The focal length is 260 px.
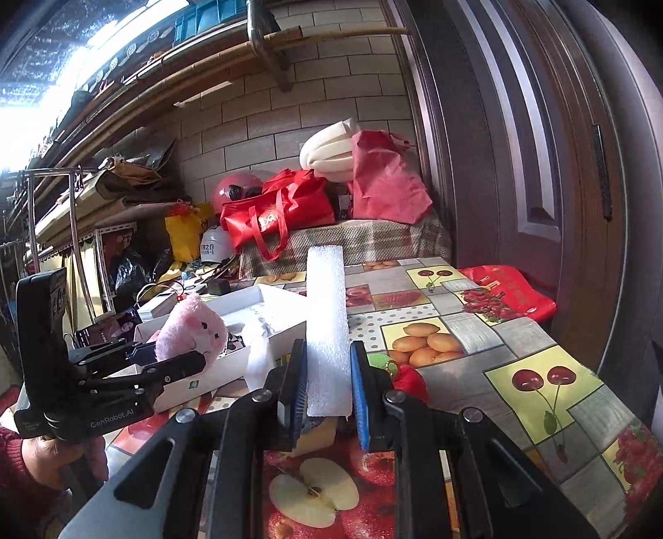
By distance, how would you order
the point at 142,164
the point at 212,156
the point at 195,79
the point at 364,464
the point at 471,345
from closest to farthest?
the point at 364,464 → the point at 471,345 → the point at 195,79 → the point at 142,164 → the point at 212,156

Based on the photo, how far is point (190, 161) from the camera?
1135mm

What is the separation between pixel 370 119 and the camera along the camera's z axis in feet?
3.354

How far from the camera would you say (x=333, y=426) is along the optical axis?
18.8 cm

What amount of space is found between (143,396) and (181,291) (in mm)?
685

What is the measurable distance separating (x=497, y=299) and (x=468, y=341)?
15.8cm

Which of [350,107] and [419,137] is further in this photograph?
[350,107]

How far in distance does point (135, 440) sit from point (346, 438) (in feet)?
0.761

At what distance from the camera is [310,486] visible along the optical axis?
150 mm

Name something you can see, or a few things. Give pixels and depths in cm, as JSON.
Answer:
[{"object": "plush", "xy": [191, 328], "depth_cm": 18.2}, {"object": "long white foam block", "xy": [327, 332], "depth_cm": 12.3}]

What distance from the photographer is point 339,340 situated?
0.120 meters

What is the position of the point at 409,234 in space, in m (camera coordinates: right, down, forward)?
(0.255, -0.147, 0.773)

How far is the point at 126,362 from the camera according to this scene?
16.7cm

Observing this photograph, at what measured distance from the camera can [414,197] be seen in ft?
2.404

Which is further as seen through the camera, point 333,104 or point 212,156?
point 212,156

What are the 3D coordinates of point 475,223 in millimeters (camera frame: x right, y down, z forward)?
(497, -194, 751)

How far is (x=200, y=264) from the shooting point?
1.039 m

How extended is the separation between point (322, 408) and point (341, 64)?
141.8 centimetres
